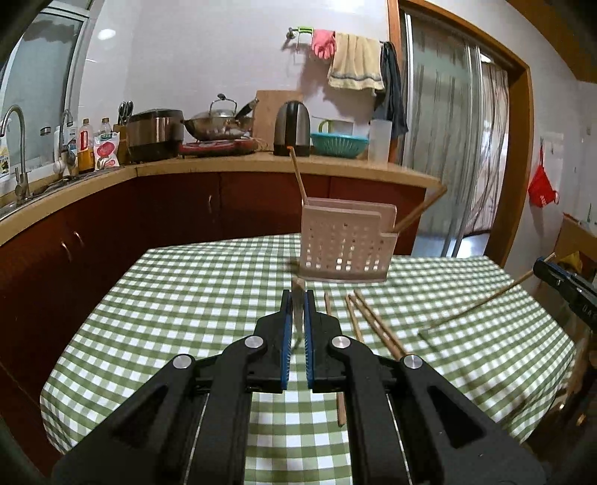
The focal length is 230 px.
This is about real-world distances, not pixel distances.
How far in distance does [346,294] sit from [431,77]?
1.790 meters

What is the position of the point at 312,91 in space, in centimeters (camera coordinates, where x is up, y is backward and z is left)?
(81.6, -107.3, -7.8)

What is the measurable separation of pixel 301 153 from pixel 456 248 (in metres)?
1.549

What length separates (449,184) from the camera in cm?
151.8

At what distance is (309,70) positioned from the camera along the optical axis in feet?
3.334

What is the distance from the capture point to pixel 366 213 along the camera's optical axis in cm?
37.6

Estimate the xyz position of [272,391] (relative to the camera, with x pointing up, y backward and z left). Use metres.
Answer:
(-0.050, -0.064, 0.008)

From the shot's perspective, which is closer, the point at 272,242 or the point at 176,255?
the point at 176,255

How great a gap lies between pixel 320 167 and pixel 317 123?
45.3 cm

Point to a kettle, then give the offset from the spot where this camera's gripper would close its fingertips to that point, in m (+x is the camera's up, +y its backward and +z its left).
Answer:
(293,128), offset (0.454, -0.658, 0.018)

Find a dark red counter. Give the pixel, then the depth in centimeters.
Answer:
(224, 202), 75.3 centimeters

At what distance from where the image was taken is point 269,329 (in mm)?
86

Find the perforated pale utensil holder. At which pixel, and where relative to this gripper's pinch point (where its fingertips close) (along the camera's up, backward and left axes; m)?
[345, 242], offset (0.032, -0.271, -0.085)

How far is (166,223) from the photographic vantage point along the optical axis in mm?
780

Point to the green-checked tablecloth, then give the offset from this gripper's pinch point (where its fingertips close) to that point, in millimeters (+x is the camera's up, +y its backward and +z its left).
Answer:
(186,298), offset (-66, -229, 193)

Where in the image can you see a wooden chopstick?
(297, 311)

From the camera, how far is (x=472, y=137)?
4.067 ft

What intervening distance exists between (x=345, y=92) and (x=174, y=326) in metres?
1.310

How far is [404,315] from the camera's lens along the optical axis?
0.351 metres

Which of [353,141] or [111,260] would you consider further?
[353,141]

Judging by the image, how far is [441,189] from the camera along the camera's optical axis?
0.320 m

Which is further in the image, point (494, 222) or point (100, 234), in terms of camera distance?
point (494, 222)
